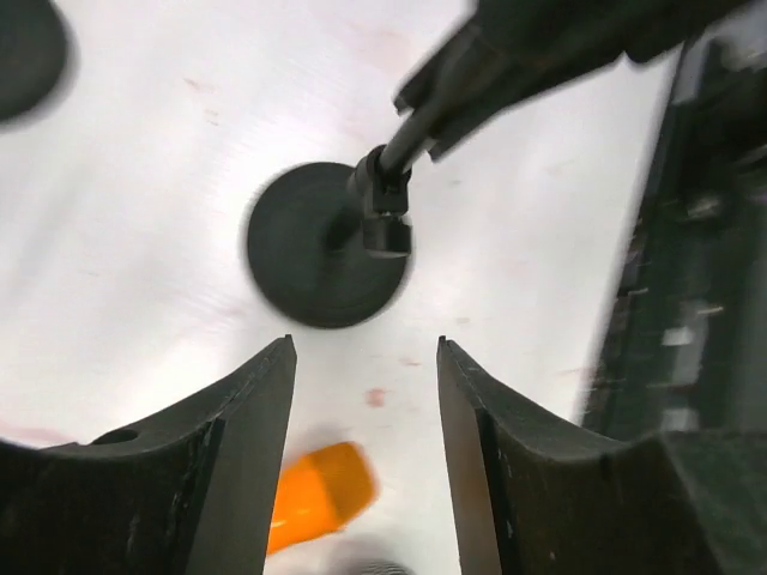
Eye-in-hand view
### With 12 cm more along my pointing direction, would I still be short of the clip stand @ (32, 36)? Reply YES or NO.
YES

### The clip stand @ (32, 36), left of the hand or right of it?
left

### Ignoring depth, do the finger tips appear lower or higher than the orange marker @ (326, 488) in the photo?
higher

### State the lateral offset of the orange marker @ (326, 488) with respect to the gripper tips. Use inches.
1.1 in to the left

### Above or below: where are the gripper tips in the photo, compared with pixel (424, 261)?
below

